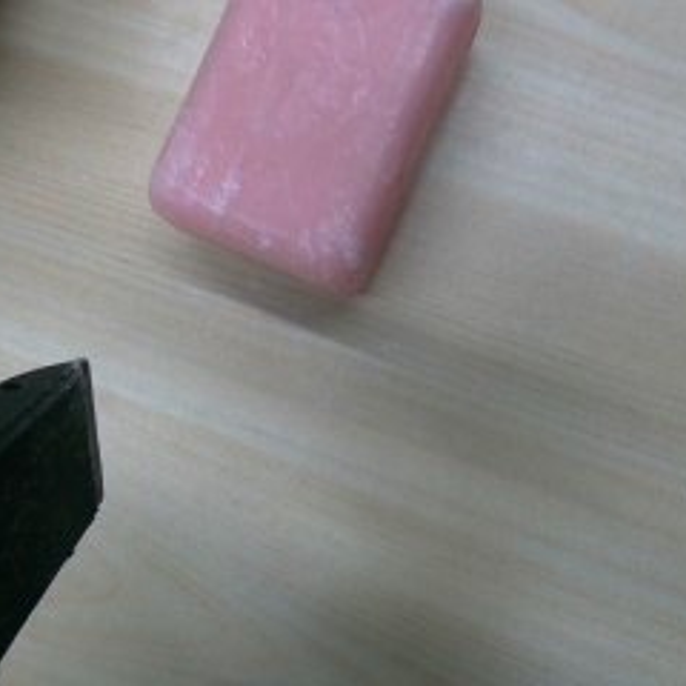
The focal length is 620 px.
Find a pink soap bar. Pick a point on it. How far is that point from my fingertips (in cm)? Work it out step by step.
Where the fingertips would meet: pixel (394, 378), depth ≈ 11.2 cm
Pink soap bar: pixel (284, 170), depth ≈ 13.3 cm
Forward = object depth − fingertip depth = 13.3 − 11.2 = 2.1 cm
Right of the fingertips ≈ -2.2 cm
Down from the fingertips ≈ -4.3 cm
Straight-line distance = √(forward² + right² + down²) = √(2.1² + (-2.2)² + (-4.3)²) = 5.3 cm
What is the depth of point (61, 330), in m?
0.171
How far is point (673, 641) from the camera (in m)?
0.149
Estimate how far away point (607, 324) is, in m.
0.153
